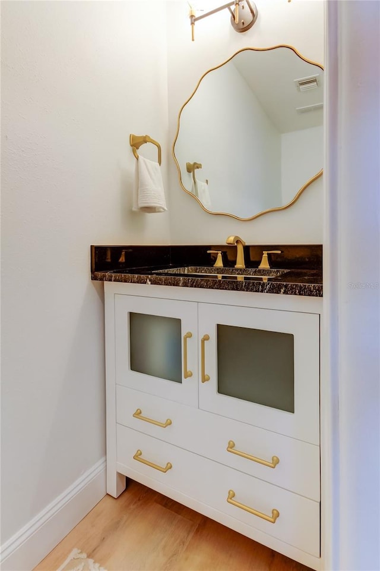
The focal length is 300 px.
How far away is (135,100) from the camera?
1415mm

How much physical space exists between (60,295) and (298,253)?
0.99 meters

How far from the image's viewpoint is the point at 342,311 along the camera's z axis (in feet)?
1.85

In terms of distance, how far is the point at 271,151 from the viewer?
54.5 inches

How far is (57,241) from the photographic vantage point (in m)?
1.04

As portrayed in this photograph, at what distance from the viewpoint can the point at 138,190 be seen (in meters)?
1.33

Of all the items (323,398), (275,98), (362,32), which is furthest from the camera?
(275,98)

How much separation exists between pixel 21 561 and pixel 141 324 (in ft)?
2.62

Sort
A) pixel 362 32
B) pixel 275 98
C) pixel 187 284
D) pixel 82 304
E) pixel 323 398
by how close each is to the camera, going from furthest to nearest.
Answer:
pixel 275 98 → pixel 82 304 → pixel 187 284 → pixel 323 398 → pixel 362 32

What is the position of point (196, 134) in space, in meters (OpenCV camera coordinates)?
(0.04, -0.80, 1.58)

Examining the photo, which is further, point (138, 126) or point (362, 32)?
point (138, 126)

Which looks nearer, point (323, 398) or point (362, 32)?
point (362, 32)

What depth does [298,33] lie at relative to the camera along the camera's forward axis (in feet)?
4.22

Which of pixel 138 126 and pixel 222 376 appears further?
pixel 138 126

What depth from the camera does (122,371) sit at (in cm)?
117

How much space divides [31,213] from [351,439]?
103 cm

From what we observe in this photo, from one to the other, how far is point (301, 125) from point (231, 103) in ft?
1.29

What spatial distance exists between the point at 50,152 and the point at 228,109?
0.94 m

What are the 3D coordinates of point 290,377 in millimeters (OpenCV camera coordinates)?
(284, 262, 843)

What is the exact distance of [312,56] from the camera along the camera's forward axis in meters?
1.26

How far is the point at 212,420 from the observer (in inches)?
38.2

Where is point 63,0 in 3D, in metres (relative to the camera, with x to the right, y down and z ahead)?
(-0.44, -0.99, 1.03)

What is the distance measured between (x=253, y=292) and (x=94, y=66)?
1093 millimetres
